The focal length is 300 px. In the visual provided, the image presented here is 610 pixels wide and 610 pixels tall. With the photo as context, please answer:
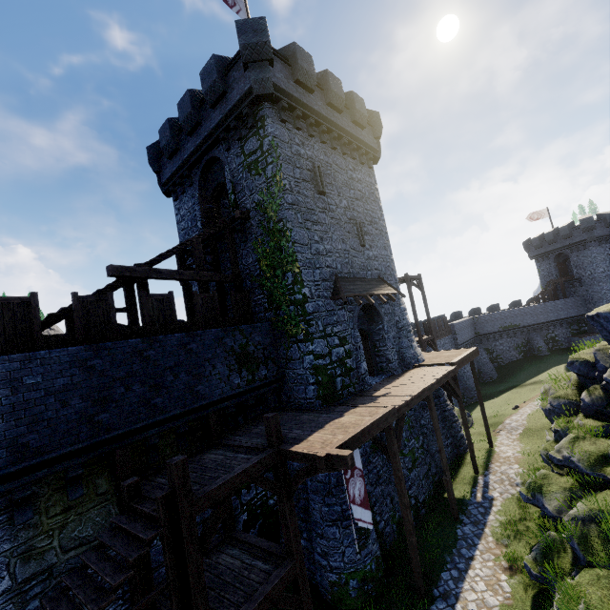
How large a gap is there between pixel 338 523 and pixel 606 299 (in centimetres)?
4923

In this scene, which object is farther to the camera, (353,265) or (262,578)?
(353,265)

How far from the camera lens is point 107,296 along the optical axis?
9867 millimetres

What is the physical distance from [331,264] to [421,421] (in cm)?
1027

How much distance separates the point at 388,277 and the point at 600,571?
567 inches

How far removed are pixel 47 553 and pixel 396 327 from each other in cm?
1698

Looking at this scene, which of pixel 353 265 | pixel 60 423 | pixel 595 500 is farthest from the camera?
pixel 353 265

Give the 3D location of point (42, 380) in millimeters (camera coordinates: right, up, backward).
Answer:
(-6454, -1862, -7496)

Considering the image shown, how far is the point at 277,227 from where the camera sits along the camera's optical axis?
1356 cm

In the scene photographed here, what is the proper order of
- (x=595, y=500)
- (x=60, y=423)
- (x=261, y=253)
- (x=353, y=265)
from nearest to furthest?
(x=60, y=423)
(x=595, y=500)
(x=261, y=253)
(x=353, y=265)

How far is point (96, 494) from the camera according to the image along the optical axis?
27.1 feet

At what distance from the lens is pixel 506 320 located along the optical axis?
42.2 m

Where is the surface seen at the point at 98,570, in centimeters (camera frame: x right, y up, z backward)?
(-404, -520, -597)

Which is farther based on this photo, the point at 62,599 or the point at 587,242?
the point at 587,242

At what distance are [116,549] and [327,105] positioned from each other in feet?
65.0

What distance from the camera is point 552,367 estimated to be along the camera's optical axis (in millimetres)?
34938

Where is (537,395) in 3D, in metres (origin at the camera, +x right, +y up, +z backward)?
(20.37, -7.90, -26.77)

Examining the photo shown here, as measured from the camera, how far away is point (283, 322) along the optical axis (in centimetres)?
1379

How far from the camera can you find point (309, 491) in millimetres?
11617

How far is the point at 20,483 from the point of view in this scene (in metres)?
6.89

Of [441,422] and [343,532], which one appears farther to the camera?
[441,422]

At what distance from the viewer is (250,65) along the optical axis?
1338 cm

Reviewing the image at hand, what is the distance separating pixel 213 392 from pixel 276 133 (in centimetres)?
1150
